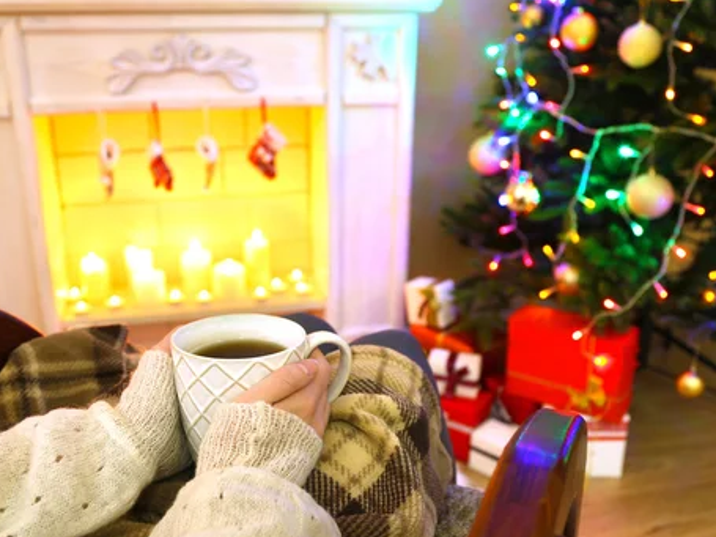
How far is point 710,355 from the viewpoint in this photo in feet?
7.09

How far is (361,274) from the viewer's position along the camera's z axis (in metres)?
1.95

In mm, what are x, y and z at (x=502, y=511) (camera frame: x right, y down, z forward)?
(84, 141, 419)

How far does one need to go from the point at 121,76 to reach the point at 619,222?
1.17 metres

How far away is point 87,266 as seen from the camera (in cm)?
194

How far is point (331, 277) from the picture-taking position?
1.92m

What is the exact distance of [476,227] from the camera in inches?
73.8

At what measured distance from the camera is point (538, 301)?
1.69 meters

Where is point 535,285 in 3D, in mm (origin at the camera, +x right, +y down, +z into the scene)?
(427, 42, 1730)

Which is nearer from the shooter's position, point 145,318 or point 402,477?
point 402,477

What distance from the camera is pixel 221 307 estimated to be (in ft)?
6.46

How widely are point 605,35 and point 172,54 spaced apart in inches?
38.7

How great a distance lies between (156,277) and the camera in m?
1.95

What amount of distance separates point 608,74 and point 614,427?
77cm

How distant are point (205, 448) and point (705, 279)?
139cm

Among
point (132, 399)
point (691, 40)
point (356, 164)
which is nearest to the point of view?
point (132, 399)

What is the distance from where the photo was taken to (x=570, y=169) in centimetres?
160

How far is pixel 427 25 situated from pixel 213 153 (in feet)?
2.56

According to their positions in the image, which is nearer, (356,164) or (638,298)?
(638,298)

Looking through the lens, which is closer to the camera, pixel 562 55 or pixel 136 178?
pixel 562 55

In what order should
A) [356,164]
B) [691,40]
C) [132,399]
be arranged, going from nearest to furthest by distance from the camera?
[132,399] → [691,40] → [356,164]

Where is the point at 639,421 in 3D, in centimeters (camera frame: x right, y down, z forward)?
(72, 39, 184)

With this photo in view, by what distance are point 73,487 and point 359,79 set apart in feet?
4.62
